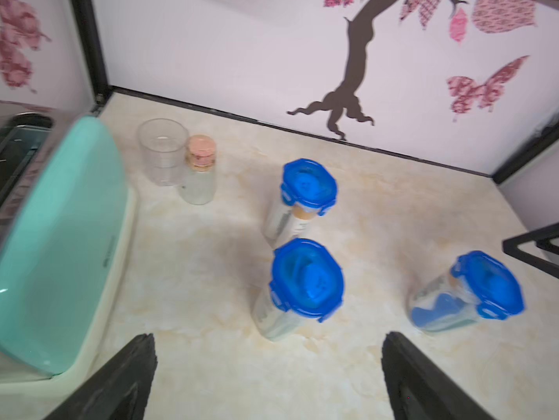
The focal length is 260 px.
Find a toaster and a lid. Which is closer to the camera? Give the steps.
Toaster: pixel (11, 196), depth ≈ 21.3 cm
Lid: pixel (308, 279), depth ≈ 28.9 cm
Compare the depths: 21.3 < 28.9
Answer: toaster
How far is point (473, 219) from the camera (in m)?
0.669
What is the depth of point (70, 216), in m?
0.246
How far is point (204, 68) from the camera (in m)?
0.617
